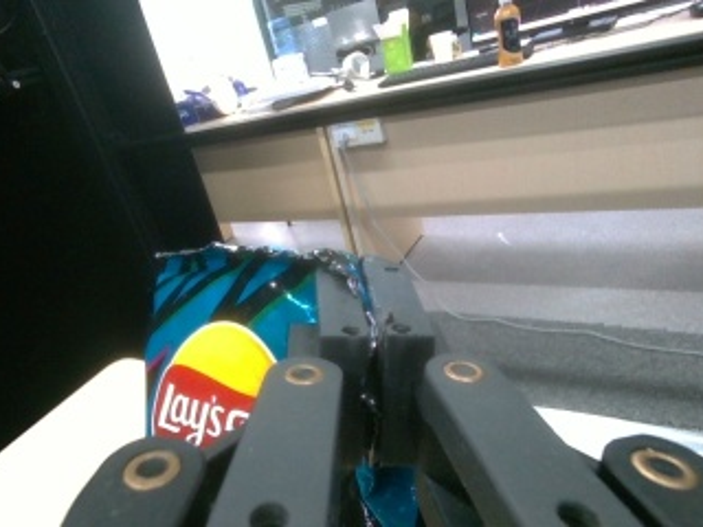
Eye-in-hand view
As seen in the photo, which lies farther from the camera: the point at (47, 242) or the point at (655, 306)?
The point at (655, 306)
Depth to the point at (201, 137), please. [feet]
Approximately 3.7 feet
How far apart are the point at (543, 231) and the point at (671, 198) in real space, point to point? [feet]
Approximately 2.3 feet
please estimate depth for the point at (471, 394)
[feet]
Approximately 0.2 feet
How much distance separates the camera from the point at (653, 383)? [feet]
Approximately 3.9 feet
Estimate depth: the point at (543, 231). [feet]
Approximately 6.4 feet
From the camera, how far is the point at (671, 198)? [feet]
Approximately 4.0 feet
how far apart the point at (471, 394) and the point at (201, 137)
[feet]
Approximately 3.9 feet
